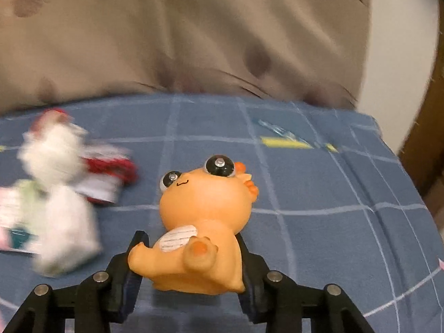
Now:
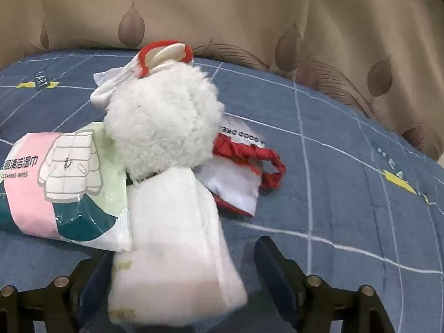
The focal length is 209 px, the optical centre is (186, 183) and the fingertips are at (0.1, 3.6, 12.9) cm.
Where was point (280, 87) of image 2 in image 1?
[158, 103]
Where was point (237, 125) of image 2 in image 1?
[105, 148]
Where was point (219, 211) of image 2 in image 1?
[92, 204]
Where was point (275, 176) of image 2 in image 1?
[128, 175]
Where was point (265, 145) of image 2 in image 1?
[127, 156]
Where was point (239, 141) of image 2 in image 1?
[105, 159]
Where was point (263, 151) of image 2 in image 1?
[117, 162]
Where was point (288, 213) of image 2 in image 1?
[143, 195]
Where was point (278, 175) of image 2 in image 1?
[131, 174]
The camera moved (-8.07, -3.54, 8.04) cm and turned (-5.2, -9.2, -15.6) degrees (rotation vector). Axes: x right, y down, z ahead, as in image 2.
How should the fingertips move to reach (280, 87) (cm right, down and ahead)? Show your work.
Same point in image 1: (158, 103)
Lens distortion: too large to triangulate
Depth ≈ 26.4 cm
Right of the camera ≈ 13.8 cm
Down from the camera ≈ -14.2 cm
Offset = (right, down, depth) - fingertips = (13.8, -14.2, 26.4) - (0.1, 3.6, 12.9) = (13.7, -17.8, 13.5) cm
Is that point where the fingertips would close? no
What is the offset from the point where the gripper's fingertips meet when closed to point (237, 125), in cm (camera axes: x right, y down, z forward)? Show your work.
Same point in image 1: (105, 148)
Lens distortion: too large to triangulate
Depth ≈ 15.7 cm
Right of the camera ≈ 3.9 cm
Down from the camera ≈ -4.5 cm
Offset = (right, down, depth) - fingertips = (3.9, -4.5, 15.7) - (0.1, 3.6, 12.9) = (3.8, -8.1, 2.8) cm
Is that point where the fingertips would close? no
